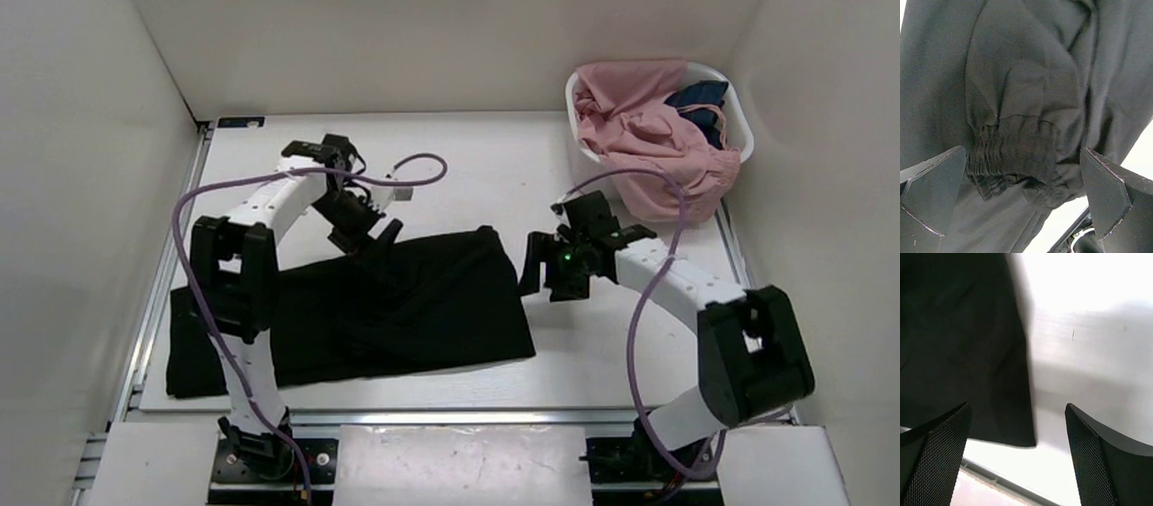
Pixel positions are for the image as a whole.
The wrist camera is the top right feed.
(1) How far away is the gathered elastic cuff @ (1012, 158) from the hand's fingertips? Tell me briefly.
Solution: The gap from the gripper tips to the gathered elastic cuff @ (1012, 158) is around 43 mm.
